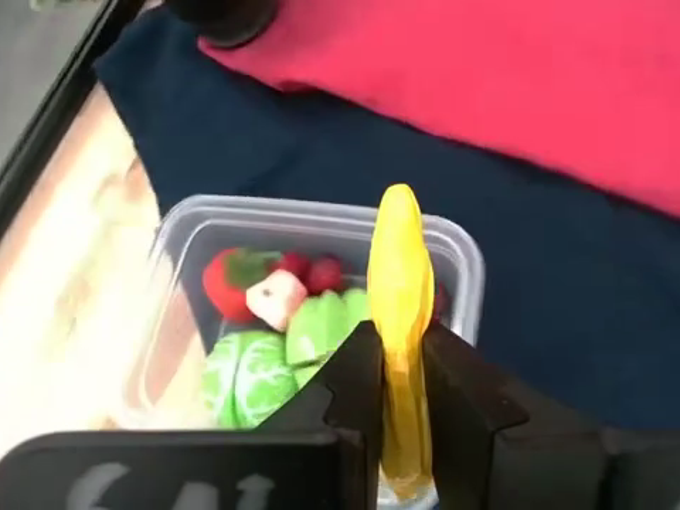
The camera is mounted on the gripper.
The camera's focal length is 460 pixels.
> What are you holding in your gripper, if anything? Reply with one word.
Banana
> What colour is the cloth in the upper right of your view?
Bright pinkish red
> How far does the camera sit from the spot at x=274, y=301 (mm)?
232 millimetres
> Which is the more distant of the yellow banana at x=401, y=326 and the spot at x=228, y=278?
the spot at x=228, y=278
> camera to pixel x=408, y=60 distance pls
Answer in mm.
277 millimetres
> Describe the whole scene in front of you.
A black gripper holds a yellow toy banana over a clear plastic container of toy fruits and vegetables in reds and greens. The container sits on a light wooden surface and a dark navy cloth, with a bright pinkish-red cloth lying further back. A dark object is partly visible at the top edge.
